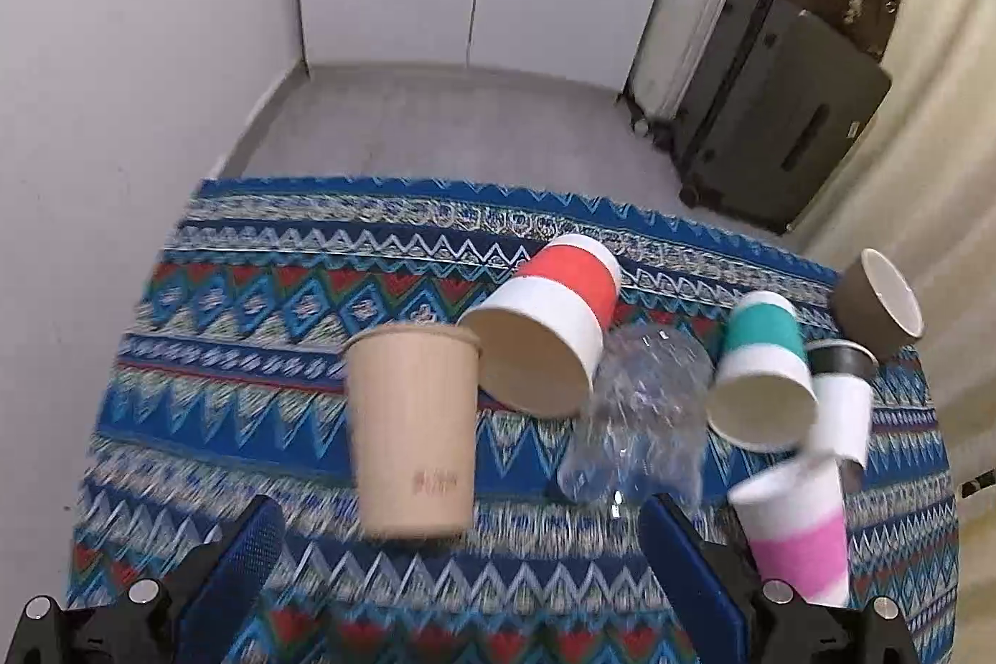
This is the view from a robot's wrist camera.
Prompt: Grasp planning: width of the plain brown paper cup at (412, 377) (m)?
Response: 0.06 m

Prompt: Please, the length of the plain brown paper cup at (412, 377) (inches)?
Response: 4 in

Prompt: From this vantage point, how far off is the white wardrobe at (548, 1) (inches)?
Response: 35 in

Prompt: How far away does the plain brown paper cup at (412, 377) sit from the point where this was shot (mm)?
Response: 187 mm

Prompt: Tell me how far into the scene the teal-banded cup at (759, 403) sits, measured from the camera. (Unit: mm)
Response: 220 mm

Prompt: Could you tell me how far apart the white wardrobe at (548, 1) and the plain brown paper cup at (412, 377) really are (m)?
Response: 1.29 m

